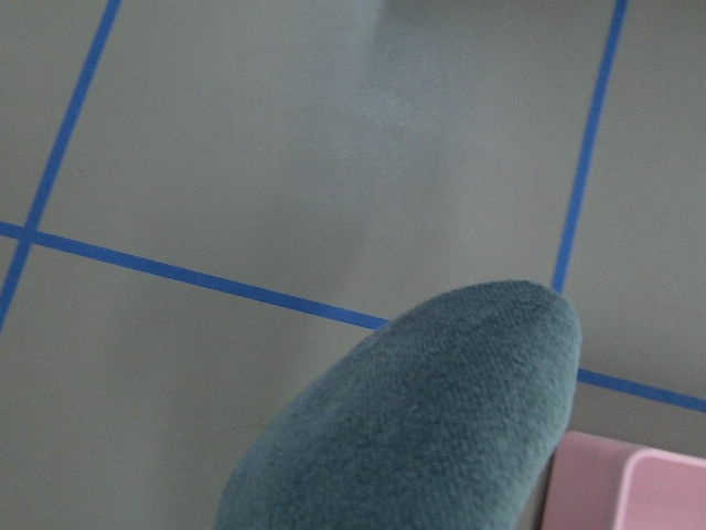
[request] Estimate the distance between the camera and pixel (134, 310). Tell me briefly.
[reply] Approximately 38.4 cm.
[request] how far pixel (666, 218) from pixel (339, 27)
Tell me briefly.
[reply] About 31.3 cm.
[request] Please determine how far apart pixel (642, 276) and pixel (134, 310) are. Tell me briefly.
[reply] 40.2 cm
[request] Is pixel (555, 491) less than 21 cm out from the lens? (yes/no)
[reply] no
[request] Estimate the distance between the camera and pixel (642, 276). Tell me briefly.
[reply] Around 41.5 cm.
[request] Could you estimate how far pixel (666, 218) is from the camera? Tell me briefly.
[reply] Close to 42.1 cm.
